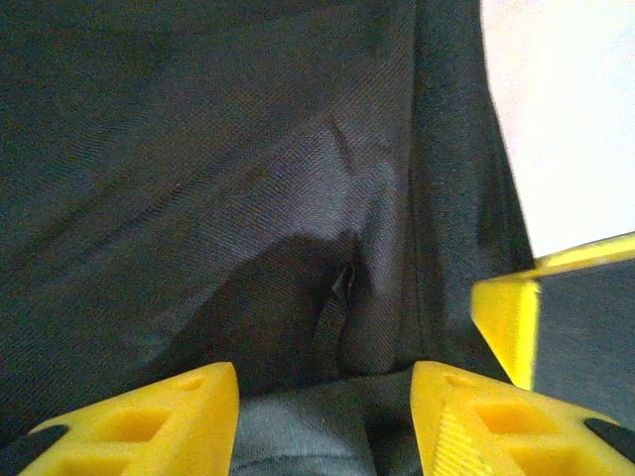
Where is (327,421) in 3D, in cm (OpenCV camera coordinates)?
(0.3, 5.6, 11.9)

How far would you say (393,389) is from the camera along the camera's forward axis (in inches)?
5.43

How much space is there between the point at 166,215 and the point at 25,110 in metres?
0.048

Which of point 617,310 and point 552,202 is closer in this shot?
point 617,310

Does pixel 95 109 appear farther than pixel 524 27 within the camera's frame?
No

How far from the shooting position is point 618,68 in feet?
0.986

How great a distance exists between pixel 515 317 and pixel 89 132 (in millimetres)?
131

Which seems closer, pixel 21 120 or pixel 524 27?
pixel 21 120

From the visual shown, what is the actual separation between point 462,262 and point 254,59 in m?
0.106

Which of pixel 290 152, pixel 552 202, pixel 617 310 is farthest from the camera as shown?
pixel 552 202

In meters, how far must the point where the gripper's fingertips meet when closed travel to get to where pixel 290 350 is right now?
0.038

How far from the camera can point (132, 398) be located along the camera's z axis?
0.073 meters

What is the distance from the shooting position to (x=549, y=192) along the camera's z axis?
0.888ft

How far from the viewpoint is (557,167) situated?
0.274 meters

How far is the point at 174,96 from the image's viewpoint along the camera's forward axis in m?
0.112

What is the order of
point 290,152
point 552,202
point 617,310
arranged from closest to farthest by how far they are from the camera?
point 617,310
point 290,152
point 552,202

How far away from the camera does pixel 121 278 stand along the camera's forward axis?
107mm

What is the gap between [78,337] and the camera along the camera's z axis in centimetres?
10.4

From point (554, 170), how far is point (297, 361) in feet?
0.791

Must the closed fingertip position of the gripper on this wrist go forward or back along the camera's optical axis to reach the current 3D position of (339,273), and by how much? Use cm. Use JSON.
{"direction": "forward", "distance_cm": 4.1}

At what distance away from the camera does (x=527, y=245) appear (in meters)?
0.163

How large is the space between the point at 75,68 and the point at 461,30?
0.455ft

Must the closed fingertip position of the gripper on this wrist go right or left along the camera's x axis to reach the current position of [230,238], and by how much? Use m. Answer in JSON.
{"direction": "left", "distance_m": 0.027}

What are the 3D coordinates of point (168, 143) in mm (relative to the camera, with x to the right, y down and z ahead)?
(-42, -26, 108)

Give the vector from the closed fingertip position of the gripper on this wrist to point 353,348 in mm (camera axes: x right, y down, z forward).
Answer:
(11, 4, 42)

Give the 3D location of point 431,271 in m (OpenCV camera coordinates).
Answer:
(0.045, 0.013, 0.154)

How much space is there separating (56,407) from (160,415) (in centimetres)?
5.2
